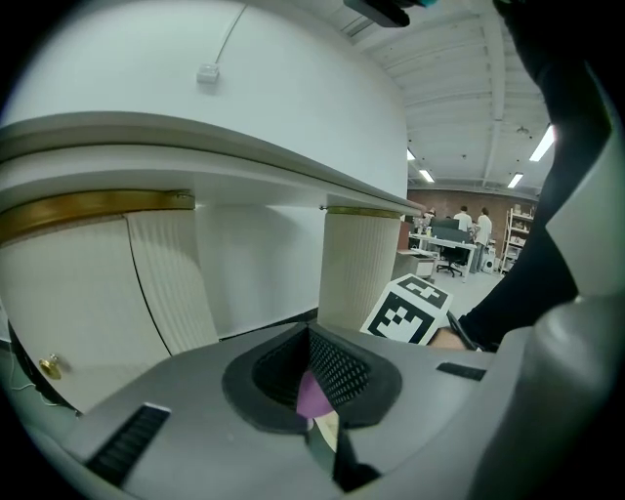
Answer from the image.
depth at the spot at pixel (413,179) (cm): 455.4
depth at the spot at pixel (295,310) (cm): 86.1
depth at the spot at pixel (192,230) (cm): 21.3
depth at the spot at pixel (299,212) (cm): 73.6
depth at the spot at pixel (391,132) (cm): 108.1
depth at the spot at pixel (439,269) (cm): 289.2
